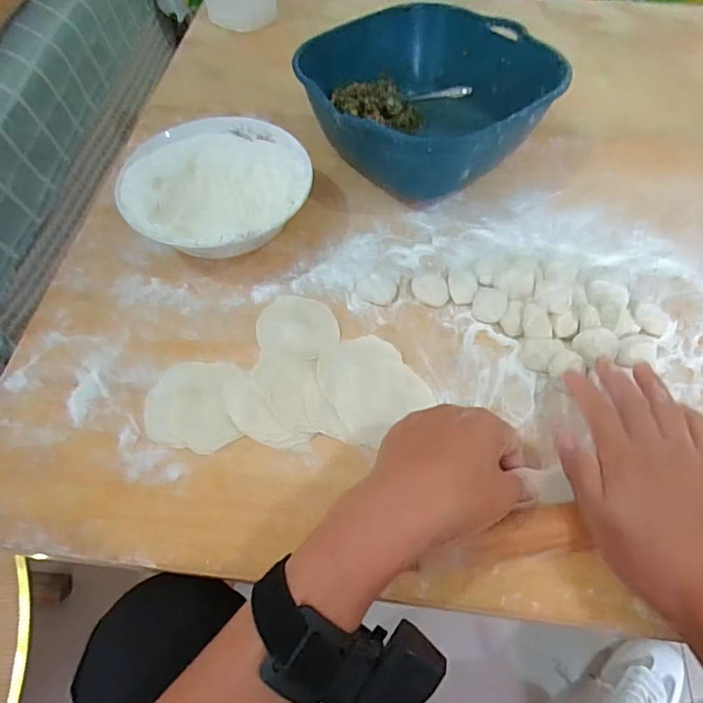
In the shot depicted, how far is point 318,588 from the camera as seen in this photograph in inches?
9.37

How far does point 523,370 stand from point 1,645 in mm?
507

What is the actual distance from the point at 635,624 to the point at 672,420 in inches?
4.95

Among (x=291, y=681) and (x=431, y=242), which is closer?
(x=291, y=681)

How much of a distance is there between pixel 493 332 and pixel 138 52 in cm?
105.9

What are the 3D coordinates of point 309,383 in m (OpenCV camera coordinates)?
(-0.031, 0.023, 0.370)

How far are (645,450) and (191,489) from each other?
0.947ft

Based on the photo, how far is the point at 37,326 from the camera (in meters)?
0.42

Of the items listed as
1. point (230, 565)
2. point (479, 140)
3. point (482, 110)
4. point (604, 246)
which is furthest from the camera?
point (482, 110)

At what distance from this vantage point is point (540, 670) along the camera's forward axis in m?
0.73

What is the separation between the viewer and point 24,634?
18.66 inches

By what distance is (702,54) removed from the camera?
62.3 centimetres

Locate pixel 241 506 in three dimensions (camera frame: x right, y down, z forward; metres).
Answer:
(-0.073, 0.102, 0.339)

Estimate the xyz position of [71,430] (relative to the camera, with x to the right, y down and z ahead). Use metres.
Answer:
(-0.201, 0.056, 0.368)

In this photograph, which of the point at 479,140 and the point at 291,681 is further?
the point at 479,140

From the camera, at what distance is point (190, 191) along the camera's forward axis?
1.440ft

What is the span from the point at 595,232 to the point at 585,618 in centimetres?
31.7

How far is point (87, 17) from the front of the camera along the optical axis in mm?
898

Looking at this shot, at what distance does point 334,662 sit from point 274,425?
161 mm

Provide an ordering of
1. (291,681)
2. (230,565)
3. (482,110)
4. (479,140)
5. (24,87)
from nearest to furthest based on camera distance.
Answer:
(291,681)
(230,565)
(479,140)
(482,110)
(24,87)

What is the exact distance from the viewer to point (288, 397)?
14.44 inches

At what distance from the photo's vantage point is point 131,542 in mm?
326
